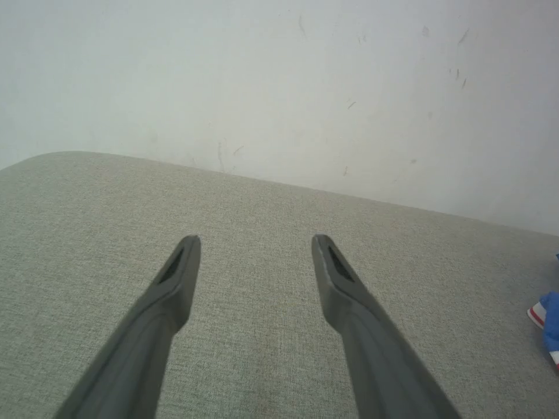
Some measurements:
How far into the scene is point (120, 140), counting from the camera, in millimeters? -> Approximately 594 mm
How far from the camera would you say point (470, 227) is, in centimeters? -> Approximately 44.7 cm
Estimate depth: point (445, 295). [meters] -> Approximately 0.286 m
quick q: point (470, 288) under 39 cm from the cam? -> Yes
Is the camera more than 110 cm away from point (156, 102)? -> No
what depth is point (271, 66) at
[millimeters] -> Approximately 507 mm
